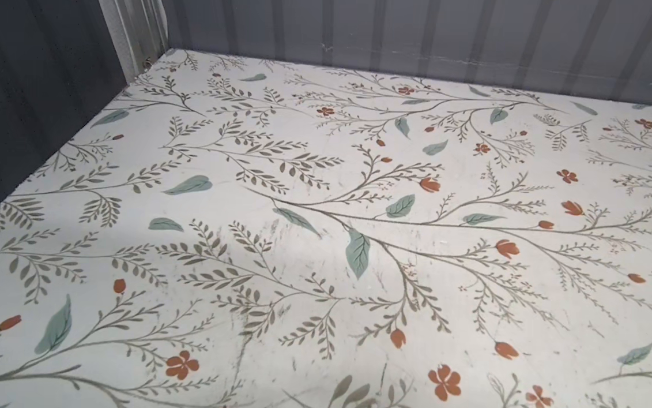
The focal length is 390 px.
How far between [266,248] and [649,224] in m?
0.27

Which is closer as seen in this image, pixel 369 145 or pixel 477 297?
pixel 477 297

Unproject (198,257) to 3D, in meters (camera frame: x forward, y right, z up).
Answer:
(0.232, -0.074, -0.030)

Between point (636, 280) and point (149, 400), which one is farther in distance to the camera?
point (636, 280)

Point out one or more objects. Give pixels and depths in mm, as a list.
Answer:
- worktop [344,283]: 218 mm

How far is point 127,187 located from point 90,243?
0.169ft

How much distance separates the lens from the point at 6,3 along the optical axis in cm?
34.6

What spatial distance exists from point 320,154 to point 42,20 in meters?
0.27

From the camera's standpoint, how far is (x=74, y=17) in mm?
413

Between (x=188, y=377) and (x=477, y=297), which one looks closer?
(x=188, y=377)

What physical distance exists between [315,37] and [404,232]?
30.0cm

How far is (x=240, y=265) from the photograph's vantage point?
0.23 metres

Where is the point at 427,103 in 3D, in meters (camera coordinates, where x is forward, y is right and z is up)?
(0.382, 0.099, 0.089)

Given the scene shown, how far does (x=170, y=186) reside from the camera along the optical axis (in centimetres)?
28.1

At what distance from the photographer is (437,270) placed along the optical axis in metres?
0.23

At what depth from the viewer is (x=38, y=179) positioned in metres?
0.29

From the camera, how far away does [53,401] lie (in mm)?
169

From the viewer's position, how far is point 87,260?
0.23 metres
